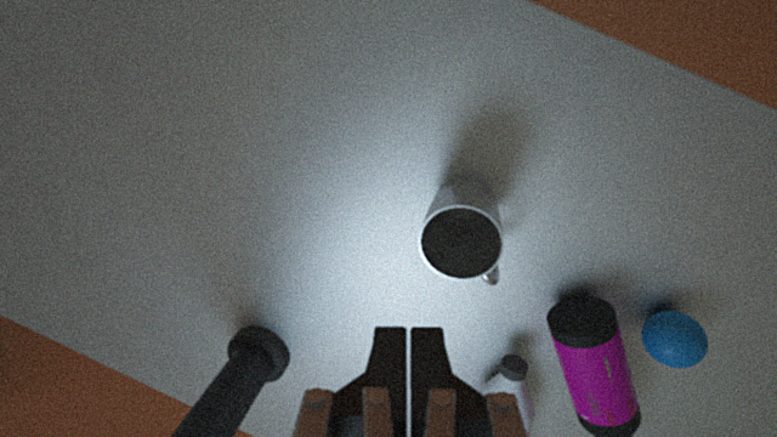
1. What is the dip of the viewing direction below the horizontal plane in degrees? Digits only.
63
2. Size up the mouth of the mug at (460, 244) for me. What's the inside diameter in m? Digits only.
0.07
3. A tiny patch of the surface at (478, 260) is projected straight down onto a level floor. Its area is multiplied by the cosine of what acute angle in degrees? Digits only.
89
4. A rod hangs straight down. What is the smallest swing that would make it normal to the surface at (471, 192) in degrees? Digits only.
88
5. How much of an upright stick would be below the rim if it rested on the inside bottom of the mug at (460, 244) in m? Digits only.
0.09
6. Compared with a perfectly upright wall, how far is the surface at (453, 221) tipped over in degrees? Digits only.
89
